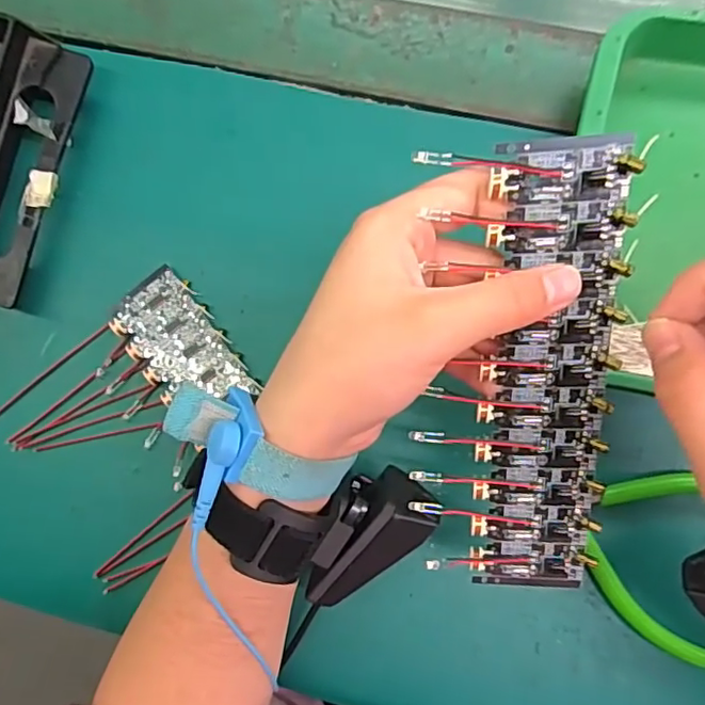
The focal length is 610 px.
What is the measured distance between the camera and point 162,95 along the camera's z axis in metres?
0.330

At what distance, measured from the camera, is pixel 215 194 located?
0.334 meters

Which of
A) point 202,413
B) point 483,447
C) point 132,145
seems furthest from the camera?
point 132,145

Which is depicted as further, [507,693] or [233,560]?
[507,693]

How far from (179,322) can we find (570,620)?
0.248 m

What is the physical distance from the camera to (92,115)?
0.322 meters

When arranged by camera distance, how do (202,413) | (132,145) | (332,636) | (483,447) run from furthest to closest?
(132,145) > (332,636) > (483,447) > (202,413)

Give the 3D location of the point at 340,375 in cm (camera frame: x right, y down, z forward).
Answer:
(-0.5, 0.9, 19.6)

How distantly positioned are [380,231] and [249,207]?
144 mm

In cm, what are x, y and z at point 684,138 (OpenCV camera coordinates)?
(15.1, -9.5, 32.5)

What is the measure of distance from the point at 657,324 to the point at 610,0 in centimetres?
22.0

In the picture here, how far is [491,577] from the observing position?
247 mm

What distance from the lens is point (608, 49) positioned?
30.9cm

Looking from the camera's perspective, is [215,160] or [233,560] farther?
[215,160]

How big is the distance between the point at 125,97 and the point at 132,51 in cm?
2.4

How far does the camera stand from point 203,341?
309 millimetres

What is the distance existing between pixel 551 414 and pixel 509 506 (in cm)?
3.9

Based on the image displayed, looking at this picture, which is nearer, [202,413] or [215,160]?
[202,413]

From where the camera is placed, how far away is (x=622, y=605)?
0.300 metres

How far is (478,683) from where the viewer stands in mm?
303

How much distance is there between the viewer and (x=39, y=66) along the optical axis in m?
0.316

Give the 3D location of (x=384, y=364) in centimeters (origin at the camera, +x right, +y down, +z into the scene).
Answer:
(0.8, 0.5, 19.2)

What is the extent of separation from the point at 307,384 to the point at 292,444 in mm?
21
